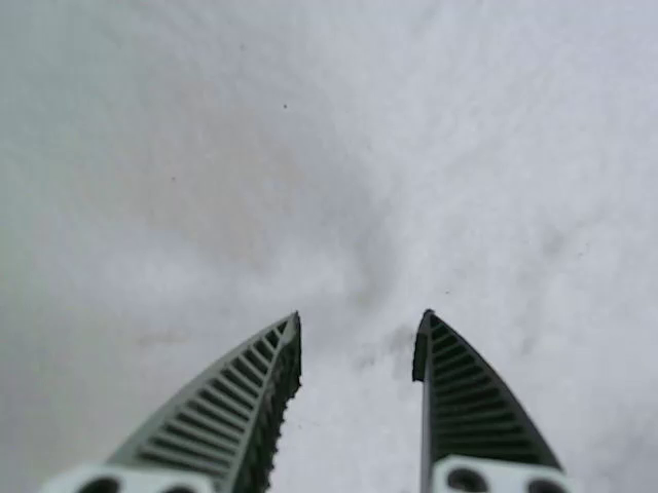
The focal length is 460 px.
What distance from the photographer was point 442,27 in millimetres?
122

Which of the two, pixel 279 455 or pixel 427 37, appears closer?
pixel 427 37

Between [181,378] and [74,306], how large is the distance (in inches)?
1.48

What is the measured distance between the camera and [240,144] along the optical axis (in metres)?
0.128

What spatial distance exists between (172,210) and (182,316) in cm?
3.2

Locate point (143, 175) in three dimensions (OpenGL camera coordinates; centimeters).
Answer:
(-5.1, 2.0, -12.9)

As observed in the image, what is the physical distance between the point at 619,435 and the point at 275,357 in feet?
0.391

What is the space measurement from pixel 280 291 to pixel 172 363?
0.131ft

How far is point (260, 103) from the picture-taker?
0.411ft

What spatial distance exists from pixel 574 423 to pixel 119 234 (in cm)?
15.0

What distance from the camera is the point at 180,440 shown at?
80 millimetres

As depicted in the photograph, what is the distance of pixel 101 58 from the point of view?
0.402 feet

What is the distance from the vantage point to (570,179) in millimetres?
131

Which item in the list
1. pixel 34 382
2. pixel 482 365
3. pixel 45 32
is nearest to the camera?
pixel 482 365

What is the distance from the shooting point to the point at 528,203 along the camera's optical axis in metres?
0.132

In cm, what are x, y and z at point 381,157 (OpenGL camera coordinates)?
(1.5, 2.5, -12.9)

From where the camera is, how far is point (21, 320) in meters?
0.138

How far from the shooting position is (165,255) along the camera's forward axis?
13.4 centimetres

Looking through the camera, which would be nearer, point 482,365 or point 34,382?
point 482,365

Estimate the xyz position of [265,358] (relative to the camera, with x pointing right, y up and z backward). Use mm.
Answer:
(-14, -26, -107)

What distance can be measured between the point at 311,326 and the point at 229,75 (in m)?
0.074

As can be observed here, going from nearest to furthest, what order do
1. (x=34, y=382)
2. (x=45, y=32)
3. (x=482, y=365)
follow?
(x=482, y=365), (x=45, y=32), (x=34, y=382)
